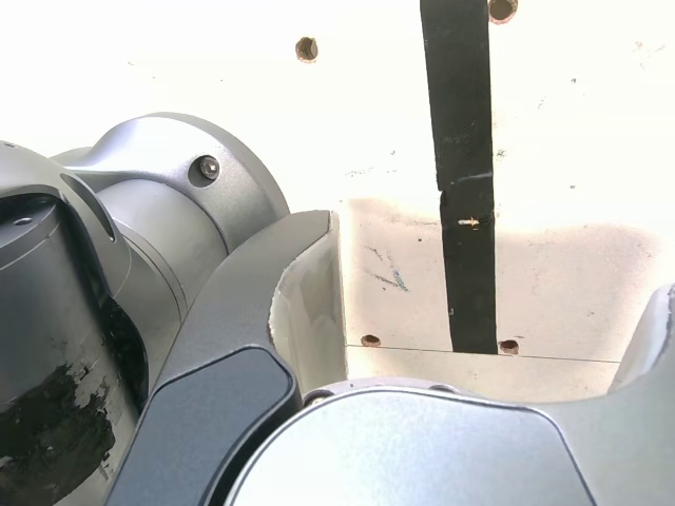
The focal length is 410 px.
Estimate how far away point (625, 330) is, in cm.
16.5
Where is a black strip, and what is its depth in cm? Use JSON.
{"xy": [454, 23], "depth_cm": 12.9}
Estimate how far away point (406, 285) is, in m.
0.184
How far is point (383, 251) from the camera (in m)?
0.179
